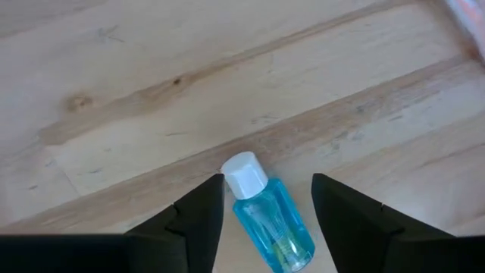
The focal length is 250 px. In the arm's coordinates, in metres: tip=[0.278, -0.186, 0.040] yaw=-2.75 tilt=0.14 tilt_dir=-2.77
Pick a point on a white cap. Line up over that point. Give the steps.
White cap: pixel (245, 176)
Going straight down, the gripper lands at: (249, 141)
Offset right in the image: about -0.006 m
Offset up in the image: about -0.013 m
Image right, in the arm's axes = (cos(yaw), sin(yaw)) = (cos(-2.75), sin(-2.75)) = (-0.924, -0.382)
Image up, in the arm's axes = (-sin(yaw), cos(yaw)) = (0.382, -0.924)
Move = offset right * image right + offset up * image up = -0.006 * (-0.924, -0.382) + (-0.013) * (0.382, -0.924) = (0.001, 0.014) m
Goal = tip + move = (0.278, -0.186) + (0.001, 0.014) = (0.279, -0.172) m
Distance to move = sqrt(0.001^2 + 0.014^2) = 0.014 m
Already lined up (within 0.02 m)? 0.014 < 0.02, so yes
